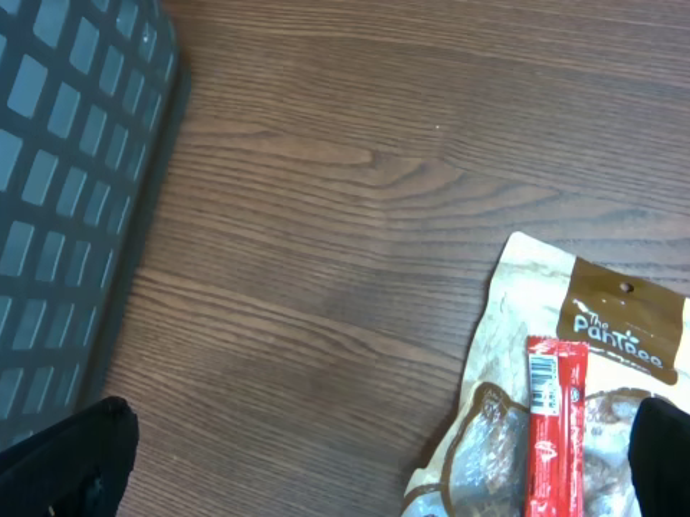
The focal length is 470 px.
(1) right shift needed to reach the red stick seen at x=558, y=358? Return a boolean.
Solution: True
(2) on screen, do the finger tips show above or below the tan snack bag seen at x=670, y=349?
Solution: Below
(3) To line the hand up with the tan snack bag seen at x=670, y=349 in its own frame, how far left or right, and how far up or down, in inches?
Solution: 6.7 inches to the right, then 3.7 inches down
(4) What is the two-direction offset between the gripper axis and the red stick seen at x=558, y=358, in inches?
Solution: 4.0 inches to the right, then 3.6 inches down
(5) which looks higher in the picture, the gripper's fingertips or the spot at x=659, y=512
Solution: The gripper's fingertips
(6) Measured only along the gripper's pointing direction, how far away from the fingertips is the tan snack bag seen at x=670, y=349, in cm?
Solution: 15.0 centimetres
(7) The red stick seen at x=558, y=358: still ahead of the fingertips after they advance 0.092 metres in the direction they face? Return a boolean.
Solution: True
